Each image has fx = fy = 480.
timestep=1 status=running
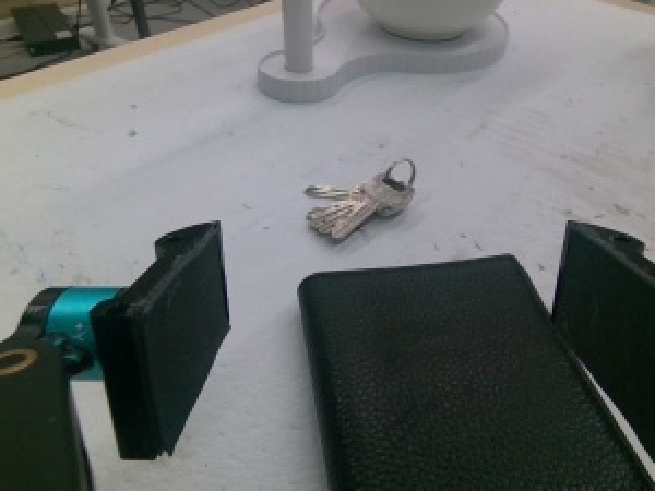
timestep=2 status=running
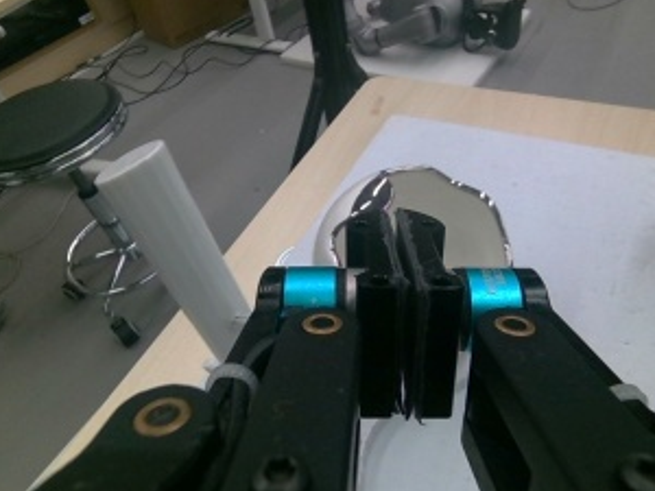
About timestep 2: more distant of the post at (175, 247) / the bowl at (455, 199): bowl
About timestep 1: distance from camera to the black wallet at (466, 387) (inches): 6
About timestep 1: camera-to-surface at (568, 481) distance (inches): 5
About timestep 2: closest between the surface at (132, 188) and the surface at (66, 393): surface at (132, 188)
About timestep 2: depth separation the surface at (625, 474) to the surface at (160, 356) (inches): 14
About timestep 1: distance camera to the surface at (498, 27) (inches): 16
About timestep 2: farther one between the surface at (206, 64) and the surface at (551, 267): surface at (206, 64)
